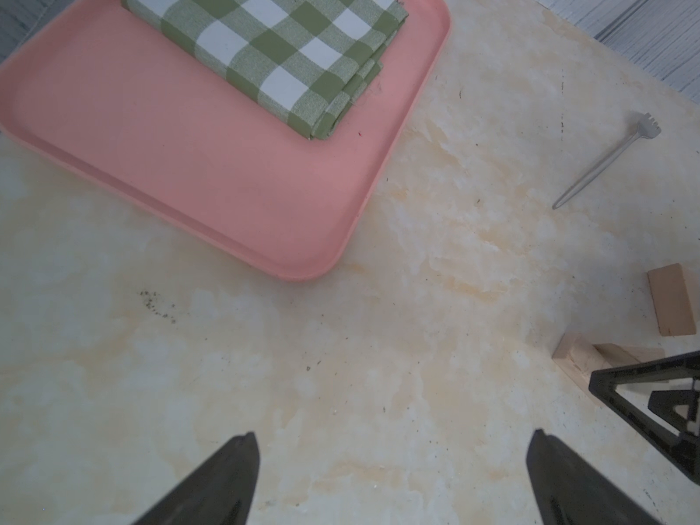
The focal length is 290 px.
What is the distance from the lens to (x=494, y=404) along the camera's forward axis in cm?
21.2

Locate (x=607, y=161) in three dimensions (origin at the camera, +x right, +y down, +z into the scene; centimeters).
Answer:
(28.0, -10.3, 29.4)

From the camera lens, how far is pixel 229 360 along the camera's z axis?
18.9 centimetres

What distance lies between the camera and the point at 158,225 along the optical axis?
0.200 m

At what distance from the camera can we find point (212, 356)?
18.8 centimetres

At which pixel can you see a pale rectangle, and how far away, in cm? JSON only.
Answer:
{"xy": [673, 300], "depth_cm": 25.0}

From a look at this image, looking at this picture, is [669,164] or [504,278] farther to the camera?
[669,164]

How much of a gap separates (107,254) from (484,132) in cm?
30.7

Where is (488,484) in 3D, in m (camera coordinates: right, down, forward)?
(0.100, 0.150, 0.198)

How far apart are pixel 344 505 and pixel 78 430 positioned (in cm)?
15.3

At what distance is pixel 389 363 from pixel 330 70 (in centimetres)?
20.9

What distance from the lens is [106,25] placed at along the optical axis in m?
0.222

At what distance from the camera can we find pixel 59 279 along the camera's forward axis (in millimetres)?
185

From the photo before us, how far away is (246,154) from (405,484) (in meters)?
0.238

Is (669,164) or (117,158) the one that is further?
(669,164)

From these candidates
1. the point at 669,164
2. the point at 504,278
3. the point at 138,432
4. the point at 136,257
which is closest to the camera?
the point at 138,432

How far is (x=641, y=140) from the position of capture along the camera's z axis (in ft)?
1.049

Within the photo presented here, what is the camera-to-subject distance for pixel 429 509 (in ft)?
0.617
